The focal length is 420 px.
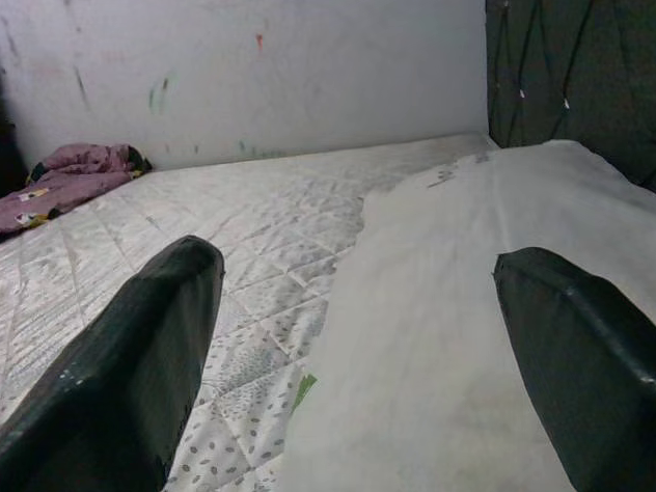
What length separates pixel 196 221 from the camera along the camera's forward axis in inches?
38.18

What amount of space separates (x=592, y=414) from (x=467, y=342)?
0.16 metres

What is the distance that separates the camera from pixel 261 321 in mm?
553

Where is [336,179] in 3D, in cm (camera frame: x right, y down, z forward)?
(2.3, -17.6, 111.3)

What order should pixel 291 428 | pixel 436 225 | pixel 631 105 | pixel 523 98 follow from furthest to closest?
pixel 523 98
pixel 631 105
pixel 436 225
pixel 291 428

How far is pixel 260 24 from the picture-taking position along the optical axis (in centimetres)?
135.3

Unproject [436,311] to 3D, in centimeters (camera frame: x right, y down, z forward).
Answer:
(6.6, 4.0, 25.8)

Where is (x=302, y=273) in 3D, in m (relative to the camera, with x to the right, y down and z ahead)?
(-0.040, 0.043, 0.659)

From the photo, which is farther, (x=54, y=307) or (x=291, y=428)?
(x=54, y=307)

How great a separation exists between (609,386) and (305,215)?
83.8cm

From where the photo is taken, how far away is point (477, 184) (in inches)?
15.84

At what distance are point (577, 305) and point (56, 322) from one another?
728mm

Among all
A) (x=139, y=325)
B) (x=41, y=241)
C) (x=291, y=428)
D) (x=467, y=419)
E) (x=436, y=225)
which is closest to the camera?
(x=139, y=325)

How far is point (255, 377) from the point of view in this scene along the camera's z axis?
457mm

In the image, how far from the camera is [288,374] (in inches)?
17.93

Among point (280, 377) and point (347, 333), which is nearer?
point (347, 333)

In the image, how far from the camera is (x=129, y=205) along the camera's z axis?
122.6cm

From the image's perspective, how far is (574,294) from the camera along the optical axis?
75mm

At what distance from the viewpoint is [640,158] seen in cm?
43.1

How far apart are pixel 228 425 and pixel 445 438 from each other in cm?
26.8

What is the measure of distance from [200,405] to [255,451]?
8.9 centimetres

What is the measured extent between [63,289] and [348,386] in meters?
0.68

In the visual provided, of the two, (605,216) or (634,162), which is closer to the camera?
(605,216)
